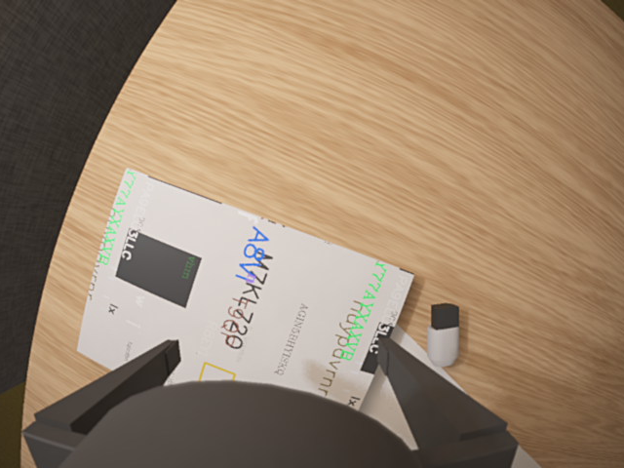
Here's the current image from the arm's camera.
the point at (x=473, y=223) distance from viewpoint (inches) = 8.7
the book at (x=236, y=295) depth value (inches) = 7.9
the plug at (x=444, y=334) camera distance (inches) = 7.9
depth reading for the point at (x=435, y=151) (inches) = 8.7
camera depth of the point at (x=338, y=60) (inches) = 8.6
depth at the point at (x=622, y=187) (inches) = 9.0
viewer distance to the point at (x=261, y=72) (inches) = 8.5
